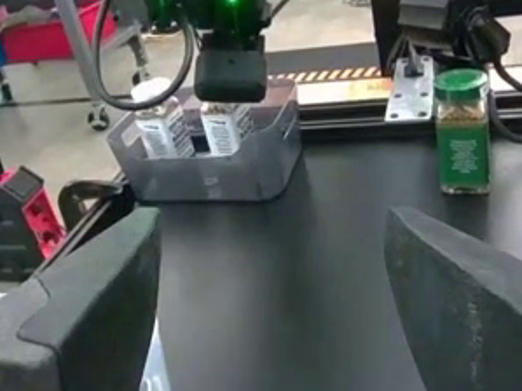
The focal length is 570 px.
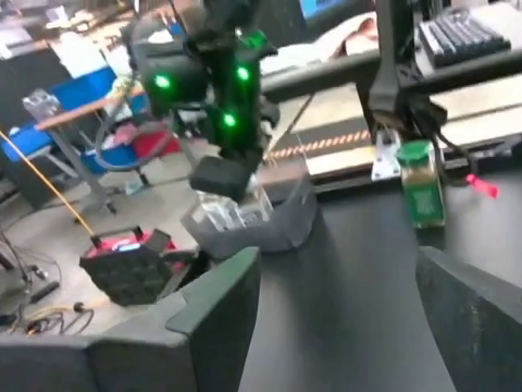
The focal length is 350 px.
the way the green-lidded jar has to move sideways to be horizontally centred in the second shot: left.
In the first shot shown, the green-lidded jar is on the right.
